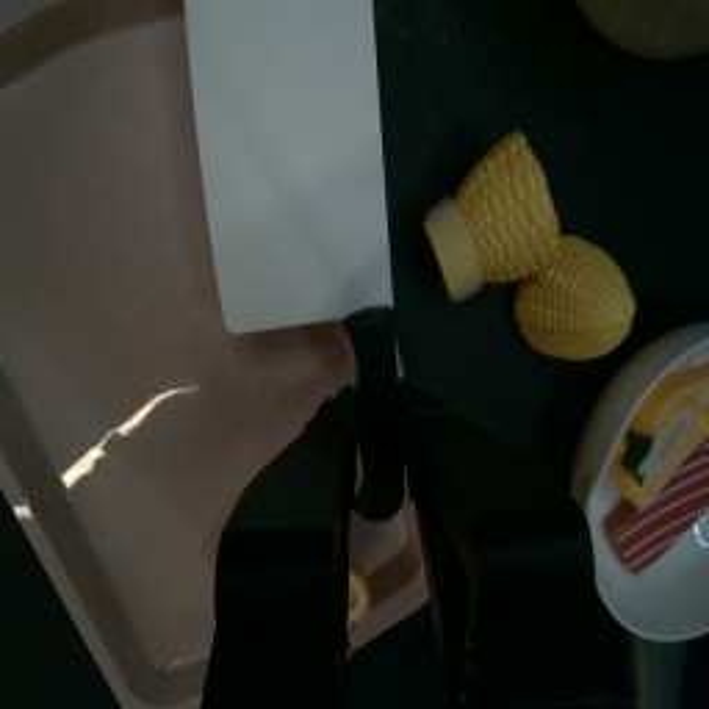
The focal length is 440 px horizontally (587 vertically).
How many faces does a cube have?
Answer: Six faces
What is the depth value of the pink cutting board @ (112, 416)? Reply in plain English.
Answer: The distance between the lens and the pink cutting board @ (112, 416) is 16.5 cm.
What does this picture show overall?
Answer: A dimly lit view of a dark gripper over a pinkish tray or board, with a toy-like cleaver, yellow corn pieces and a white bowl of play food on a dark surface.
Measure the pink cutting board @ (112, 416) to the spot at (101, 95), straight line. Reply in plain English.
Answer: The segment joining the pink cutting board @ (112, 416) and the spot at (101, 95) has a length of 8.6 cm.
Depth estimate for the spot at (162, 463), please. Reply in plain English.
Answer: The depth at the spot at (162, 463) is 17.1 cm.
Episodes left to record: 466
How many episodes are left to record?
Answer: 466 episodes
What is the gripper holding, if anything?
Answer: It is holding the black handle of a cleaver-shaped knife.
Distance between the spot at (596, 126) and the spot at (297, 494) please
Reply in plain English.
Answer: Measured point to point, the spot at (596, 126) and the spot at (297, 494) are 17.3 cm apart.
